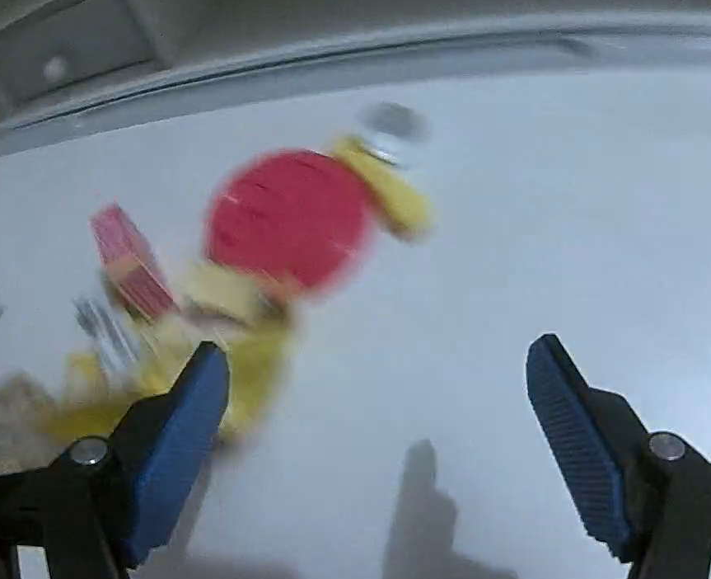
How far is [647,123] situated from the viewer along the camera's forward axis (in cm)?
22.4

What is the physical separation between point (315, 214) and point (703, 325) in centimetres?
17.7

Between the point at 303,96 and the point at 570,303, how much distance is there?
214 mm

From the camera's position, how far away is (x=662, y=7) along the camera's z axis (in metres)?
0.265

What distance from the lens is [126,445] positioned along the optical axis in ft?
0.261

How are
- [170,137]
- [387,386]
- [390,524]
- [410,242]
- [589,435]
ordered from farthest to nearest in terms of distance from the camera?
[170,137], [410,242], [387,386], [390,524], [589,435]

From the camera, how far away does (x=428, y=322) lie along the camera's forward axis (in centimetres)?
20.6

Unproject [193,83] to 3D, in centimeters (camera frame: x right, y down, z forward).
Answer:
(-12.9, -15.7, 35.8)

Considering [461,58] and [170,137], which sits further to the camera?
[170,137]

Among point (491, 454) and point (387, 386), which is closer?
point (491, 454)

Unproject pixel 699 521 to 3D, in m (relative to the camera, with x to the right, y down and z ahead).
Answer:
(0.049, 0.036, 0.056)

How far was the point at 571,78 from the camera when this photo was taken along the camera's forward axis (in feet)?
0.839

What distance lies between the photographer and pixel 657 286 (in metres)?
0.182

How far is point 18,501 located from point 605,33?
1.175 ft

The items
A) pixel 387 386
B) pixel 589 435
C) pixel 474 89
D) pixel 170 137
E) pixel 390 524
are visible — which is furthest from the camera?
pixel 170 137

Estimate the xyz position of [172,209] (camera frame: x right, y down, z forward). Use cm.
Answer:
(-11.0, -4.5, 28.6)

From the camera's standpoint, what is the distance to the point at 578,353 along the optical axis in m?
0.180

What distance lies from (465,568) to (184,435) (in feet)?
0.378

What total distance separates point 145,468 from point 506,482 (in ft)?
0.427

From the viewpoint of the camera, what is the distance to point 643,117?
227 millimetres

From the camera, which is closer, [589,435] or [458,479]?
[589,435]

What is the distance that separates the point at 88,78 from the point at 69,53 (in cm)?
3.6

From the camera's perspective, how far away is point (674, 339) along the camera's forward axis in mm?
169
